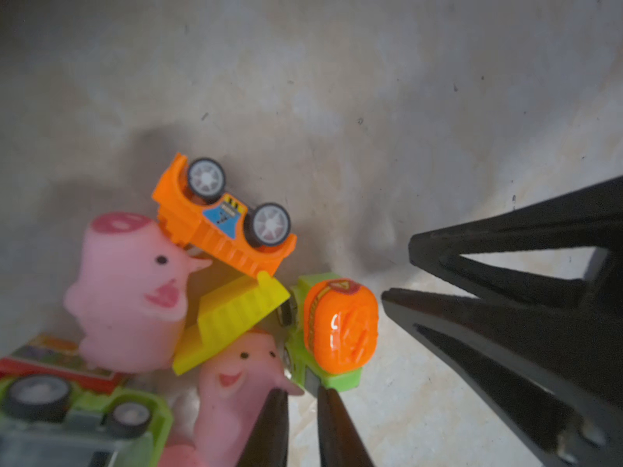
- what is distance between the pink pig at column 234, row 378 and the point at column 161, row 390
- The distance is about 0.040 m.
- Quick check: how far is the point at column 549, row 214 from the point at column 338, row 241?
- 0.069 m
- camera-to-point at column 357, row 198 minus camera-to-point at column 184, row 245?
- 0.049 m farther.
